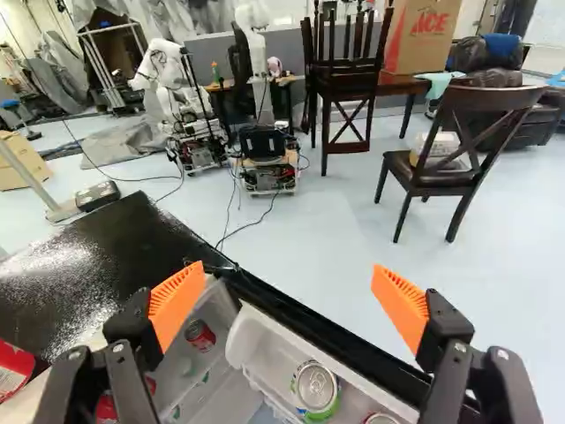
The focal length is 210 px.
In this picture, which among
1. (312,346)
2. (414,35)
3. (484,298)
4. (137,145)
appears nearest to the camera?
(312,346)

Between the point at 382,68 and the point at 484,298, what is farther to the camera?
the point at 382,68

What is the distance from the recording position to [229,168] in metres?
2.351

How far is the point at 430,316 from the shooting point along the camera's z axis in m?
0.116

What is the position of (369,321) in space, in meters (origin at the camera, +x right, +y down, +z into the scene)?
(0.385, 0.490, 1.032)

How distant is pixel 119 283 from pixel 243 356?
0.769 feet

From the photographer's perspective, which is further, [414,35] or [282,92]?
[282,92]

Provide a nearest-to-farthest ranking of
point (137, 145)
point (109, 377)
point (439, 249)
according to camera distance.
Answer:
point (109, 377) → point (439, 249) → point (137, 145)

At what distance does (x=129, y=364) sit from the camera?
93 millimetres

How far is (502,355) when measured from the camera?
96 millimetres

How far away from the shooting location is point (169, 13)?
263.0cm

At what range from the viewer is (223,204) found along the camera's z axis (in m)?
1.862

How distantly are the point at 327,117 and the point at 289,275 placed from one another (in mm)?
1273

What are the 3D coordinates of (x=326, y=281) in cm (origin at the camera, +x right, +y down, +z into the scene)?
(20.3, 34.7, 121.4)

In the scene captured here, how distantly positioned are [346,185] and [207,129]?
58.02 inches

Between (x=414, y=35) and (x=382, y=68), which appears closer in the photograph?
(x=414, y=35)

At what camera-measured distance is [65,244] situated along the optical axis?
41.9 centimetres

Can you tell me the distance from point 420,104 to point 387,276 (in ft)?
13.127

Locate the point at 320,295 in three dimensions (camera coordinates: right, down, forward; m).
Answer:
(0.164, 0.407, 1.154)

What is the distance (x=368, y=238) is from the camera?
1.438 metres

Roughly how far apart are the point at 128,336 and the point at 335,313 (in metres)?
1.099

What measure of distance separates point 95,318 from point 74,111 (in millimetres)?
8186

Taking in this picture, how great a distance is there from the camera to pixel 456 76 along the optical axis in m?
1.619
